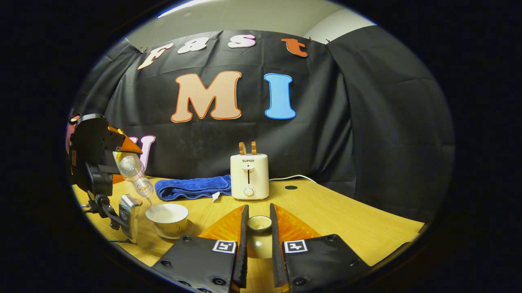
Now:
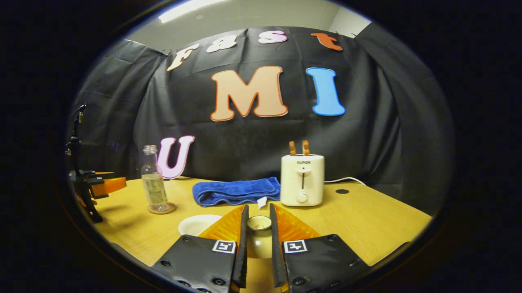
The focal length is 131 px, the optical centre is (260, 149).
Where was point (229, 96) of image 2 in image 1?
[189, 98]
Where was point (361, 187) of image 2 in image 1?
[310, 184]
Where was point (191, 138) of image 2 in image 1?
[152, 138]
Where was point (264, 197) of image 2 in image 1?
[217, 192]
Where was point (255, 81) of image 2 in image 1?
[214, 86]
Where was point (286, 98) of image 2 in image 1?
[241, 102]
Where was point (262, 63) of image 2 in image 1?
[224, 68]
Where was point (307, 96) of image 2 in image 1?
[261, 100]
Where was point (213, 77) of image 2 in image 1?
[176, 80]
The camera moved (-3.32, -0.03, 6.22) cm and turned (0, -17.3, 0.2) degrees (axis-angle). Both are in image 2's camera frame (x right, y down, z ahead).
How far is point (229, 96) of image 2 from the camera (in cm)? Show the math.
Match in image 1: (189, 98)
Lens distortion: too large to triangulate
Depth by eye ≈ 61.3 cm
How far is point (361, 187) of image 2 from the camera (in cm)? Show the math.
Match in image 1: (310, 184)
Lens distortion: too large to triangulate
Depth by eye ≈ 43.4 cm
